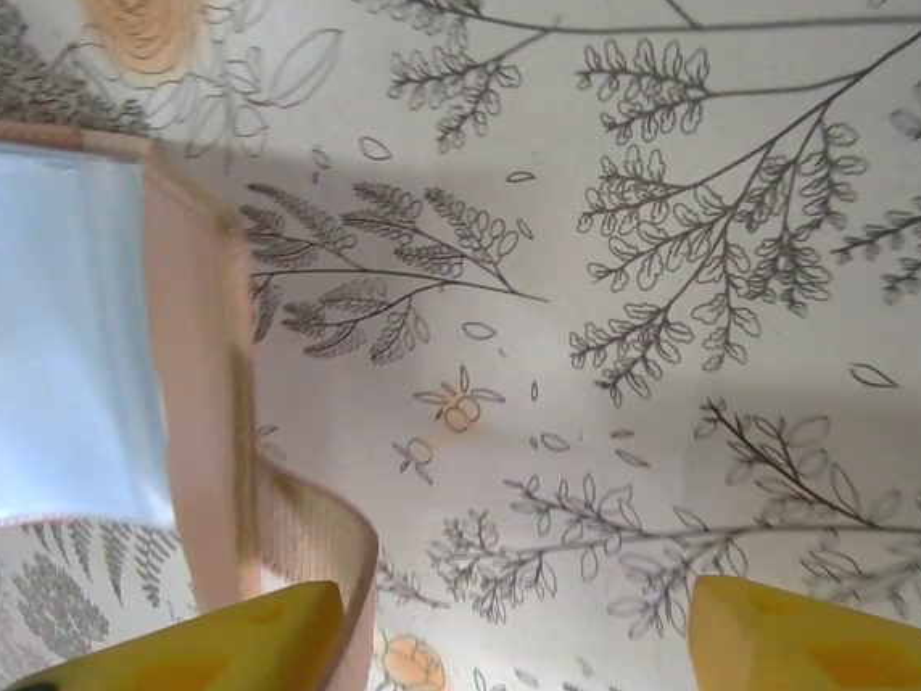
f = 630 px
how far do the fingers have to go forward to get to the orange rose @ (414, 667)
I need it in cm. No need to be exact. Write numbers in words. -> three centimetres
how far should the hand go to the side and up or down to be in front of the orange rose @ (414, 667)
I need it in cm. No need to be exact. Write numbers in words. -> left by two centimetres, then down by five centimetres
